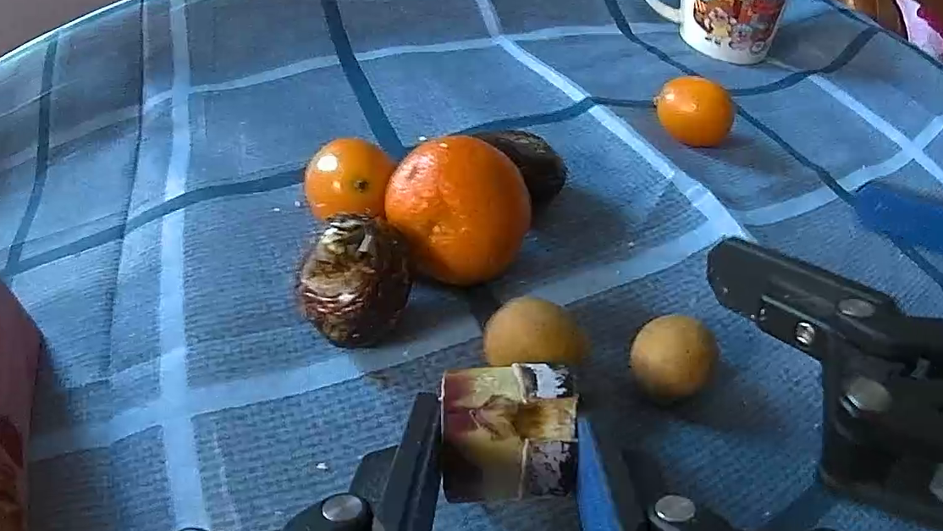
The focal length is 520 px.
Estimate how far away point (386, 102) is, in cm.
26.2
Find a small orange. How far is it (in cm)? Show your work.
Position in the image: (456, 197)
Edges: (421, 144), (501, 272)
Apparent span = √((501 − 421)² + (272 − 144)²) = 151 px
True span ≈ 4.8 cm
Distance from the camera = focal length × true span ÷ apparent span = 520 × 4.8 ÷ 151 = 16.5 cm
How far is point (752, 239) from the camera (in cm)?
18.9
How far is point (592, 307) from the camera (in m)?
0.17
